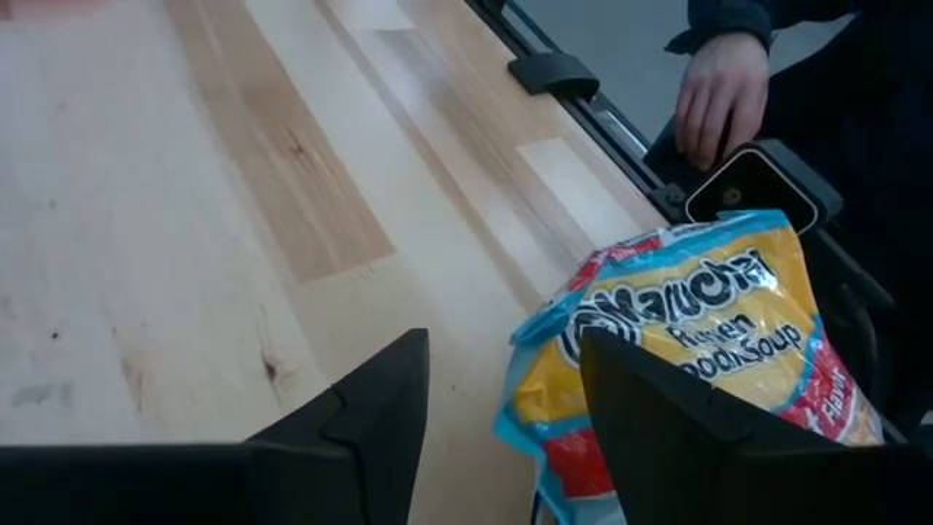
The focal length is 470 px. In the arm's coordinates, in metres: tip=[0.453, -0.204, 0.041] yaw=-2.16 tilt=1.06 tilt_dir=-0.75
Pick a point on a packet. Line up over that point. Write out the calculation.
Packet: pixel (728, 305)
Going straight down, the gripper lands at: (460, 425)
Error right in the picture ≈ 0.076 m
Error up in the picture ≈ 0.030 m
Picture right, in the arm's axes = (cos(yaw), sin(yaw)) = (cos(-2.16), sin(-2.16)) = (-0.556, -0.831)
Picture up, in the arm's axes = (-sin(yaw), cos(yaw)) = (0.831, -0.556)
Move = error right × picture right + error up × picture up = 0.076 × (-0.556, -0.831) + 0.030 × (0.831, -0.556) = (-0.017, -0.080) m
New position = tip + move = (0.453, -0.204) + (-0.017, -0.080) = (0.436, -0.284) m
Length of the move = √((-0.017)² + (-0.080)²) = 0.082 m
Lined up before moving (within 0.02 m)? 0.082 ≥ 0.02, so no
